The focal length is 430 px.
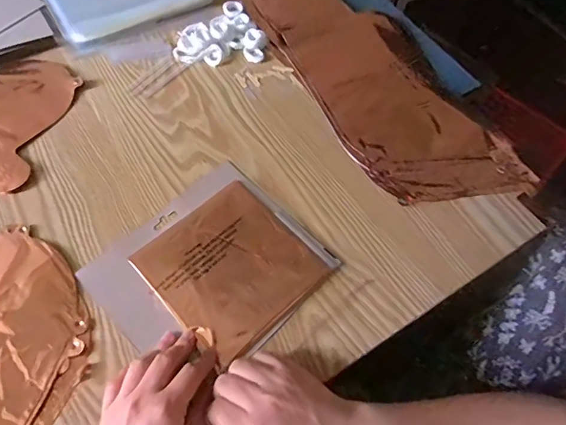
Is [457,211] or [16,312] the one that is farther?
[457,211]

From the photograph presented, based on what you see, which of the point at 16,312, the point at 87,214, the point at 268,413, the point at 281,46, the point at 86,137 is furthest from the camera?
the point at 281,46

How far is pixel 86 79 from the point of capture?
1.620ft

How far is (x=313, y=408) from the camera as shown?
1.060 ft

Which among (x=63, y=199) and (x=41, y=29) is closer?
(x=63, y=199)

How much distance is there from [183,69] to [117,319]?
1.050 feet

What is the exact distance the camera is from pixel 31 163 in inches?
17.10

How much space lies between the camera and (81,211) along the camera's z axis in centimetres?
41.9

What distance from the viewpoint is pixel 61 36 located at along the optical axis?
50.8 cm

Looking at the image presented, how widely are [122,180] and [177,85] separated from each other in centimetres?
15.0

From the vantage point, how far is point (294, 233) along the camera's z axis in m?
0.441

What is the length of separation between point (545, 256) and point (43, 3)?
2.287 ft

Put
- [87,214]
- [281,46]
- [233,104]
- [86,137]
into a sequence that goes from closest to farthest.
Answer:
[87,214] → [86,137] → [233,104] → [281,46]

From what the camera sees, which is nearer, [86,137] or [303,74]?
[86,137]

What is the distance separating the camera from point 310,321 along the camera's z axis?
40.5 cm

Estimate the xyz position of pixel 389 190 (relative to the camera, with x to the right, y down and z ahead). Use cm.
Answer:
(11.6, -2.6, 48.7)

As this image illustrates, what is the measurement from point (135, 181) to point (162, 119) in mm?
89

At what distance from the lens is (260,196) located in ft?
1.493

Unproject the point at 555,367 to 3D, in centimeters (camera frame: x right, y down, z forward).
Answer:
(28.5, 16.2, 49.5)

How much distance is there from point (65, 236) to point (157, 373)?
17.2 centimetres

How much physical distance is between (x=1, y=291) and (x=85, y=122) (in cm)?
20.4

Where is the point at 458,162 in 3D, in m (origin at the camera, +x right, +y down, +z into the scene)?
(0.203, -0.060, 0.520)

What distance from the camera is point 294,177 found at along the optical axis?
481 mm
